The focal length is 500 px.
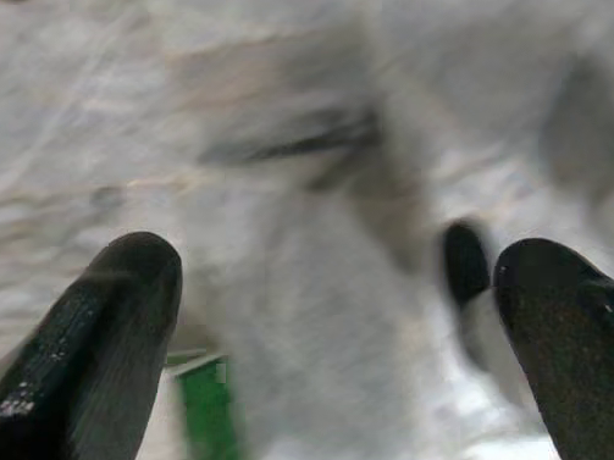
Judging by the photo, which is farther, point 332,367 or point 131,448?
point 332,367

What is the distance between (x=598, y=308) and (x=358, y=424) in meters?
0.637

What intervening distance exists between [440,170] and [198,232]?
341 mm

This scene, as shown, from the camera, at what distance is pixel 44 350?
0.060 metres

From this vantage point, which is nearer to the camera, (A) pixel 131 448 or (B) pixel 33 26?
(A) pixel 131 448

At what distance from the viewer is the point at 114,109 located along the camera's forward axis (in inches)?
30.84

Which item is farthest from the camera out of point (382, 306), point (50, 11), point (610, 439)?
point (50, 11)

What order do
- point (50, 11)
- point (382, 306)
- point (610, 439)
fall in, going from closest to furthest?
point (610, 439) → point (382, 306) → point (50, 11)

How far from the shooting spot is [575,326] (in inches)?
2.92

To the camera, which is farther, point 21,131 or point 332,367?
point 21,131

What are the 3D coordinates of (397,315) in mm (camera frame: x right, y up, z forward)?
(117, -111, 646)

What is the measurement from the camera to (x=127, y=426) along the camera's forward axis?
0.075 meters

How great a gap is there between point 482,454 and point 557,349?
2.113 feet

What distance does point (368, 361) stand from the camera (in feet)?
2.144

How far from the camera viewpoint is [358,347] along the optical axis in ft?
2.151

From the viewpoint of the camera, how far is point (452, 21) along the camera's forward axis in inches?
25.51

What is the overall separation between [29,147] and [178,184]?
0.958 ft

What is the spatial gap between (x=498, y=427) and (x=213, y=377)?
1.201 ft

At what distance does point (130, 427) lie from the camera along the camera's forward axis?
76 millimetres

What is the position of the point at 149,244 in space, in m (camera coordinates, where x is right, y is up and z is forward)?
(-0.029, -0.003, 0.093)

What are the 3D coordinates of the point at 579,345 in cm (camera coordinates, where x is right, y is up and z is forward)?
(4.0, -1.7, 7.4)

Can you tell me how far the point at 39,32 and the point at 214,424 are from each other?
0.686 m

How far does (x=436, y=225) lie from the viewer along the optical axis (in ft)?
2.103
